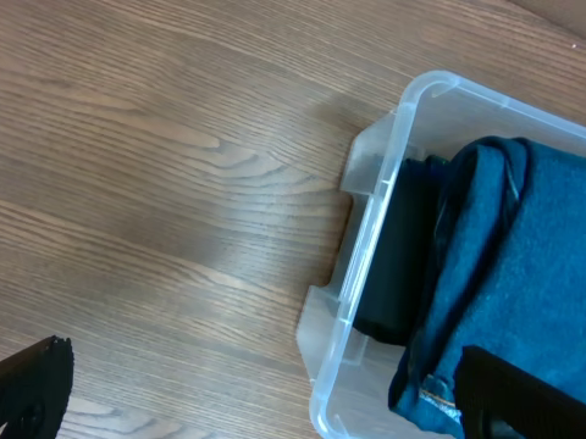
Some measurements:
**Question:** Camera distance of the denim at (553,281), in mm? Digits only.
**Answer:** 304

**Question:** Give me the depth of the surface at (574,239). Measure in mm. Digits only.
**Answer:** 302

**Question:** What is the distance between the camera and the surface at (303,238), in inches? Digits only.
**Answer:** 16.1

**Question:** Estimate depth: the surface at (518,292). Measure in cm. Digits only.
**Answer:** 29.0

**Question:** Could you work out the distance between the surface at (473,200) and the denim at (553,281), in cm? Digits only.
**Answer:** 8.7

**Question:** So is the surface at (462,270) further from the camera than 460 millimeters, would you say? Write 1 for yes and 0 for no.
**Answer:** 0

